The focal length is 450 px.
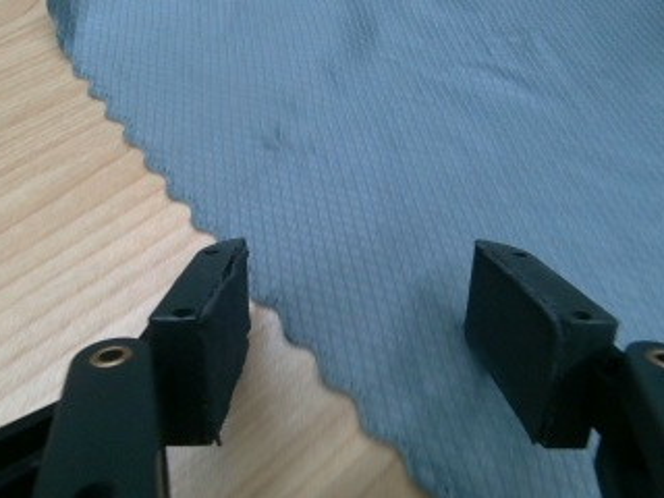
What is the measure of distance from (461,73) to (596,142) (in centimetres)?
4.9

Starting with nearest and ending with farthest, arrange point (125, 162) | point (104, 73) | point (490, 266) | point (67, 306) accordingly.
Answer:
1. point (490, 266)
2. point (67, 306)
3. point (125, 162)
4. point (104, 73)

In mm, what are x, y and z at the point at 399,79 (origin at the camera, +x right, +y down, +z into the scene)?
(23, -58, 155)

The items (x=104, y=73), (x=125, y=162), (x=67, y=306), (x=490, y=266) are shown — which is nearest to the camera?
(x=490, y=266)

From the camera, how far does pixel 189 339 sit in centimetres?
6.5

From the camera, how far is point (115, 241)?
0.118 metres

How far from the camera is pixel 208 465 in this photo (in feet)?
0.301

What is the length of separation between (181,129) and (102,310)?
2.45 inches

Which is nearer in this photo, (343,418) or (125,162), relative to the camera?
(343,418)

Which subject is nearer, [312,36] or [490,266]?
[490,266]

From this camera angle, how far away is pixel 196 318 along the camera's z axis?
65mm

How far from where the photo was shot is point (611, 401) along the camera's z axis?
0.214 ft

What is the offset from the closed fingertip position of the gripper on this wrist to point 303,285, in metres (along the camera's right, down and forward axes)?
(-0.013, 0.002, 0.000)

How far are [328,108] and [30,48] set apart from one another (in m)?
0.113

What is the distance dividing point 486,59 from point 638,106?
51mm

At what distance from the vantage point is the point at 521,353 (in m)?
0.076

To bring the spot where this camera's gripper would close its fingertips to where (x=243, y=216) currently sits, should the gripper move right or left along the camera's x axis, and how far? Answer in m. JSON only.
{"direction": "left", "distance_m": 0.030}

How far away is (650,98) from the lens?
15.3 centimetres

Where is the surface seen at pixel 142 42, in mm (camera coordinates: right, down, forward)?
(-70, -76, 162)

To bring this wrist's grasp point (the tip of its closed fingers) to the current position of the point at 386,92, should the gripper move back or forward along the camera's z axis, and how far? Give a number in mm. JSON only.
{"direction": "forward", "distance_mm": 38}

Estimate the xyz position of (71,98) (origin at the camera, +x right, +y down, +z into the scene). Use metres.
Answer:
(-0.087, -0.050, 0.146)

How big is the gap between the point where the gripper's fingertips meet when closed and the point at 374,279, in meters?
0.006

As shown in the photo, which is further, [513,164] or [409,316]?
[513,164]

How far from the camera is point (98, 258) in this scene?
0.116 metres

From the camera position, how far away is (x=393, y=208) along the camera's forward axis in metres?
0.127

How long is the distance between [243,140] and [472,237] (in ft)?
0.242

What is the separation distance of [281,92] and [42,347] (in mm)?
103
